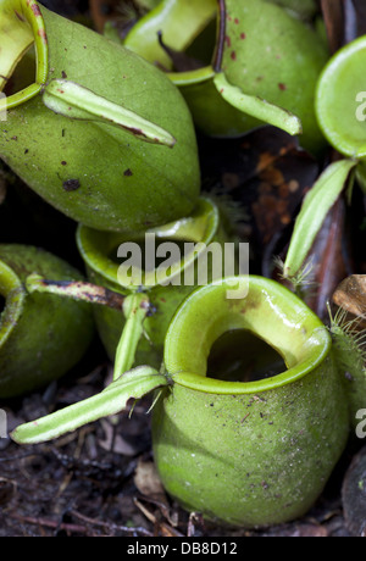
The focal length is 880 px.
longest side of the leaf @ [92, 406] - 3.4 centimetres.
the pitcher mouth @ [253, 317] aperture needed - 3.7 centimetres.
